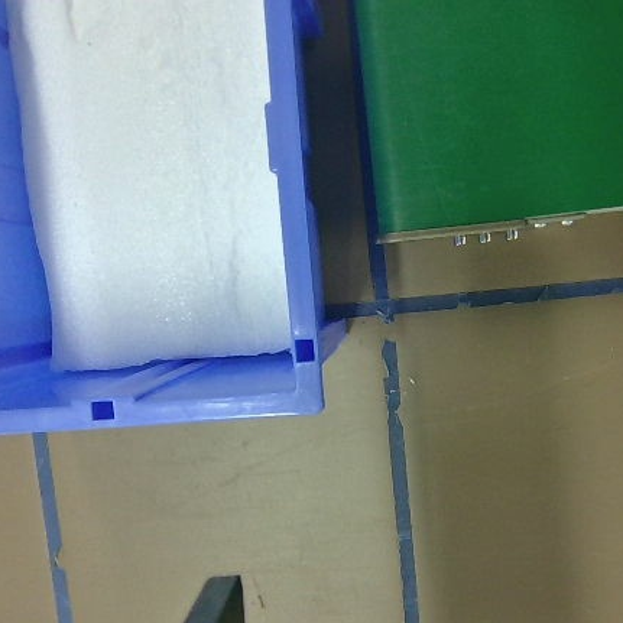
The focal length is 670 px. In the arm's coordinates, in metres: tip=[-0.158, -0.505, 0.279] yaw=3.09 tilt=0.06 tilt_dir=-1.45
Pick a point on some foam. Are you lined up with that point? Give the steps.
Foam: at (145, 94)
Going straight down, the gripper lands at: (418, 411)
Offset right in the image ≈ -0.157 m
Offset up in the image ≈ 0.198 m
Image right, in the arm's axes = (cos(yaw), sin(yaw)) = (cos(3.09), sin(3.09)) = (-0.999, 0.052)
Image up, in the arm's axes = (-sin(yaw), cos(yaw)) = (-0.052, -0.999)
Move = offset right * image right + offset up * image up = -0.157 * (-0.999, 0.052) + 0.198 * (-0.052, -0.999) = (0.147, -0.206) m
Goal = tip + move = (-0.158, -0.505) + (0.147, -0.206) = (-0.011, -0.711) m
Length of the move = sqrt(0.147^2 + (-0.206)^2) = 0.253 m
Lined up (within 0.02 m)? 0.253 >= 0.02, so no
